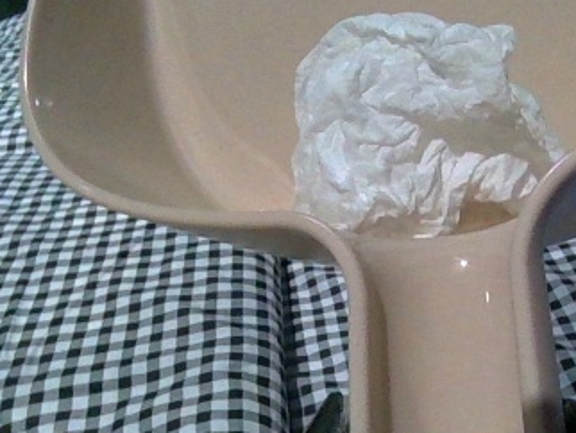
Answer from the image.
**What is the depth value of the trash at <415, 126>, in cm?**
15.2cm

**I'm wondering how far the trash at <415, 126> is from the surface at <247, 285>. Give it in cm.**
47.8cm

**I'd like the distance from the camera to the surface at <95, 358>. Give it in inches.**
21.9in

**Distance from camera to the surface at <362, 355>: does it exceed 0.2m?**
No

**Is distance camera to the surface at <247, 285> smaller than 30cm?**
No

